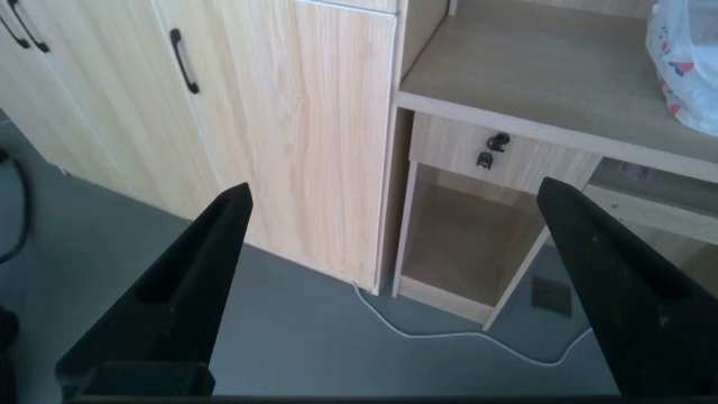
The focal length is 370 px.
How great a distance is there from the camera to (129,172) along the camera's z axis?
3.431ft

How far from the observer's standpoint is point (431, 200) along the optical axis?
1117mm

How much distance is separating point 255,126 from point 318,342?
571mm

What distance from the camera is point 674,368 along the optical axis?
7.5cm

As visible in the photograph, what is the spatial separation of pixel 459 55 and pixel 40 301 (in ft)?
3.928

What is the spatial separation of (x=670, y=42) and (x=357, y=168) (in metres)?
0.485

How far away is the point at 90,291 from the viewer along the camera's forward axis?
1.013m

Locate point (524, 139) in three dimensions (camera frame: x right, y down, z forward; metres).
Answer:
(0.245, -0.103, 0.551)

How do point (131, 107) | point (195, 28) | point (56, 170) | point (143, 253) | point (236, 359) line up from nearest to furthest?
point (195, 28), point (131, 107), point (236, 359), point (143, 253), point (56, 170)

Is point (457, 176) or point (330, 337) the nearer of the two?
point (330, 337)

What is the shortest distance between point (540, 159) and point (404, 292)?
0.575m

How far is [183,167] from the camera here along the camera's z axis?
917 mm

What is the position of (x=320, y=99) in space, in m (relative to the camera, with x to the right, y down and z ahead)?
(-0.065, -0.182, 0.618)

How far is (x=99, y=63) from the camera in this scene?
76.6 cm

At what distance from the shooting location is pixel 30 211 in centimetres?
117.0

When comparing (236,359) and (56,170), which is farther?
(56,170)

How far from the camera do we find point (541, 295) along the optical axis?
1052mm

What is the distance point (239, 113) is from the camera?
0.711m

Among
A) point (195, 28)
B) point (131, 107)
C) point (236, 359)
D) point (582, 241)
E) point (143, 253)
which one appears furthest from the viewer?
point (143, 253)

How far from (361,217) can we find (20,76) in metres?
0.917

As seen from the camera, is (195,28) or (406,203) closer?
(195,28)

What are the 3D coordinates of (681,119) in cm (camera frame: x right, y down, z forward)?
(45.1, -12.5, 52.1)

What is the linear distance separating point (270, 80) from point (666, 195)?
2.120 feet
